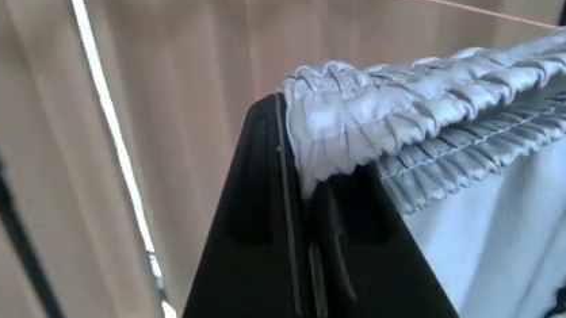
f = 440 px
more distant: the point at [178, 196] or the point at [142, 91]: the point at [178, 196]
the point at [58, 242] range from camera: 91.0 cm
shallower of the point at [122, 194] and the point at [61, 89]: the point at [61, 89]
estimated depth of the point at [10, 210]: 49.3 cm
